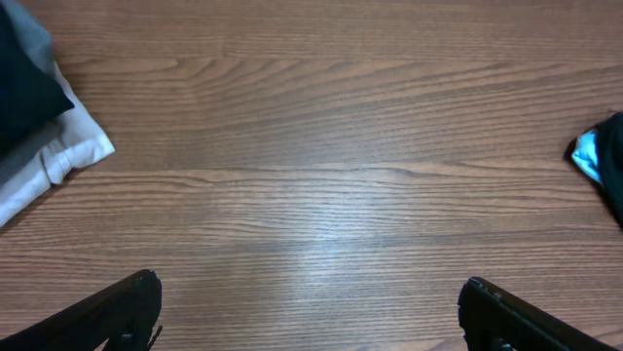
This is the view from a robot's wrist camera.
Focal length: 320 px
What's the fingertip-to-target distance if the target is the black cloth @ [33, 98]? No need to be exact. Answer in a sentence.
The black cloth @ [33, 98] is 0.23 m away.

